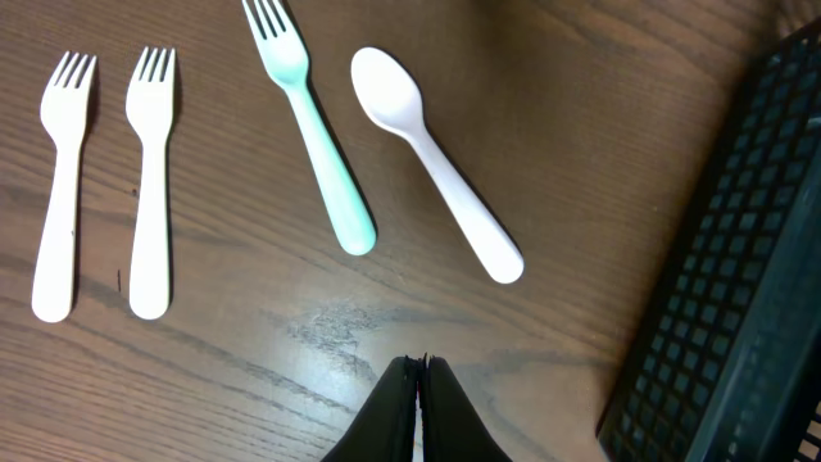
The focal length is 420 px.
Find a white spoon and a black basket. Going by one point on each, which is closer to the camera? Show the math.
White spoon: pixel (389, 95), depth ≈ 24.6 cm
Black basket: pixel (716, 393), depth ≈ 17.9 cm
Comparison: 17.9 < 24.6
Closer: black basket
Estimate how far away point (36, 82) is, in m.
0.245
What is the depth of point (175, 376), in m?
0.252
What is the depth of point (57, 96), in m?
0.240
